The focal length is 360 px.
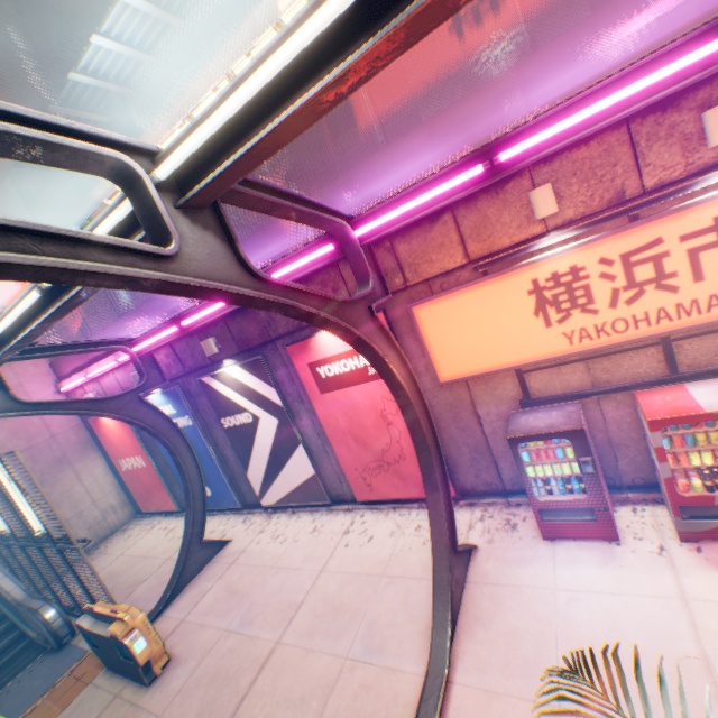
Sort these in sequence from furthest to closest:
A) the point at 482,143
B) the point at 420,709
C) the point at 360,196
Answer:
the point at 360,196
the point at 482,143
the point at 420,709

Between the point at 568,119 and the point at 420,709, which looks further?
the point at 420,709

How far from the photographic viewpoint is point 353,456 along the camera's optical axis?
8648 mm

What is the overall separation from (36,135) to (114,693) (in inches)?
366

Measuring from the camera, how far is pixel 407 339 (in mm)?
7141

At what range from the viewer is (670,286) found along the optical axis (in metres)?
4.88

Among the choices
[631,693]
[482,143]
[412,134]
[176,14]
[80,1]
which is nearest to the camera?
[631,693]

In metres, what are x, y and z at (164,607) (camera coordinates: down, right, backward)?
(5.93, -4.65, -8.57)

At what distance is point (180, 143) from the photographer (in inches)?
114

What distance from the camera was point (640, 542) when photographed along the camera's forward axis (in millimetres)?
5469

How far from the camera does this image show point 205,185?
2.89 m

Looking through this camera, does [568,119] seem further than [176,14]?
No

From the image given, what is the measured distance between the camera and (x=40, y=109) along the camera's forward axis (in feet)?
36.1

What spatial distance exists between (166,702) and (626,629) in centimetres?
728

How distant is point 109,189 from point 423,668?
21196 millimetres

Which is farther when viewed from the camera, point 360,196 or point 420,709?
point 360,196

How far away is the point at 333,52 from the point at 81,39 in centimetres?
1196

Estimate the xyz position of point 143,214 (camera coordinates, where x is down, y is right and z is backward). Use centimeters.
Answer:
(-120, -180, -300)

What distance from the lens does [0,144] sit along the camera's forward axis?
224cm

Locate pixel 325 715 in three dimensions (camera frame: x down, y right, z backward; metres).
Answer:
(4.91, -0.46, -4.95)

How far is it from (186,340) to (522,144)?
904 centimetres

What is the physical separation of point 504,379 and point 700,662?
412 cm

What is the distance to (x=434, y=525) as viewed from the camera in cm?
586
